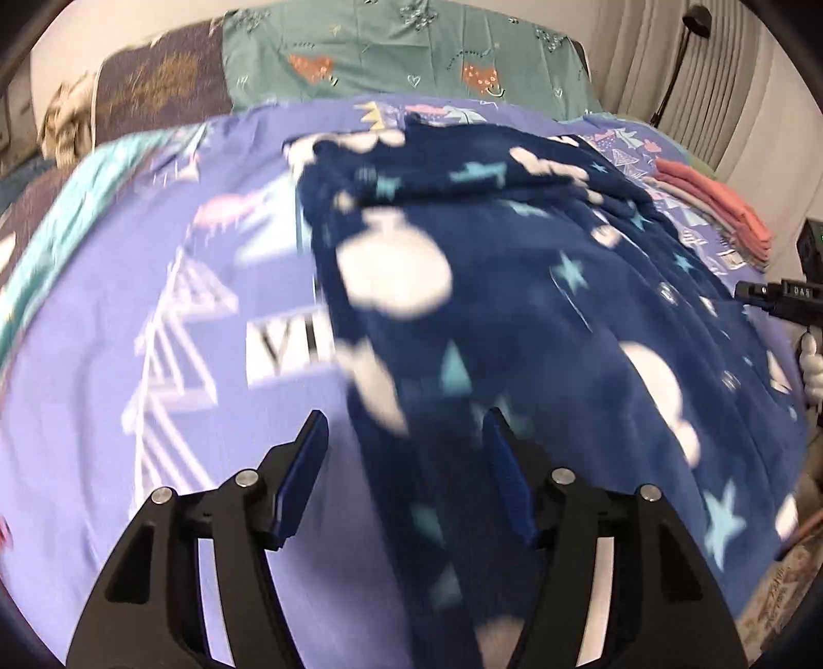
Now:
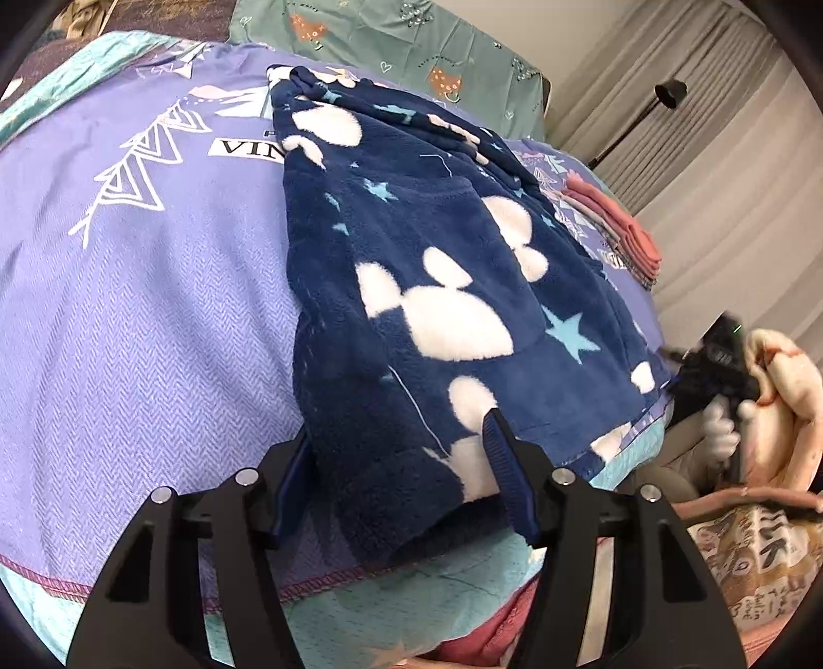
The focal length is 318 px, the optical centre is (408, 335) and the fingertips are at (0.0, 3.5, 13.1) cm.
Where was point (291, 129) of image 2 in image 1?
[342, 302]
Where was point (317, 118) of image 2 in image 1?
[377, 259]
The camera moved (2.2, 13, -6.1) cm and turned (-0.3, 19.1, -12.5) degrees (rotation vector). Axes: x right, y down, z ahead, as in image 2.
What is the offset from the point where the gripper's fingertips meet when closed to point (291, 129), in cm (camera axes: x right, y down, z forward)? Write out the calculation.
Match in image 1: (342, 302)
Lens distortion: too large to triangulate
Estimated depth ≈ 20.1 cm
Right of the camera ≈ -9.3 cm
Down from the camera ≈ -16.4 cm
Offset = (right, down, depth) - fingertips = (-9.3, -16.4, 20.1) - (0.0, 3.5, 13.1) = (-9.3, -19.9, 7.0) cm
Between the fingers? no
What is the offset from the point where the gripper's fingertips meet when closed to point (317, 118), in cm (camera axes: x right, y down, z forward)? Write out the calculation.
Match in image 1: (377, 259)
Lens distortion: too large to triangulate
Estimated depth ≈ 21.7 cm
Right of the camera ≈ -7.8 cm
Down from the camera ≈ -18.5 cm
Offset = (right, down, depth) - fingertips = (-7.8, -18.5, 21.7) - (0.0, 3.5, 13.1) = (-7.8, -22.0, 8.6) cm
Between the fingers? no
